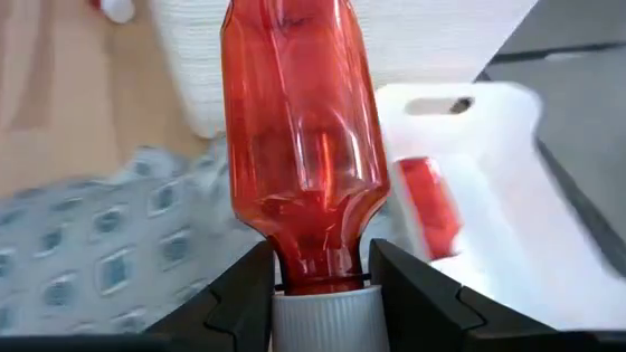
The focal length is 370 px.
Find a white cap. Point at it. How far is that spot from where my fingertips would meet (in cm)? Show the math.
Where the fingertips would meet: at (331, 263), depth ≈ 10.9 cm
White cap: at (320, 327), depth ≈ 8.2 cm
Forward = object depth − fingertip depth = 8.2 − 10.9 = -2.7 cm
Right of the fingertips ≈ -0.5 cm
Down from the fingertips ≈ 1.0 cm
Distance = √(forward² + right² + down²) = √((-2.7)² + (-0.5)² + 1.0²) = 2.9 cm
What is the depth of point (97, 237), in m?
0.184
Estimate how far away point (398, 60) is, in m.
0.283
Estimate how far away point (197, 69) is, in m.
0.250
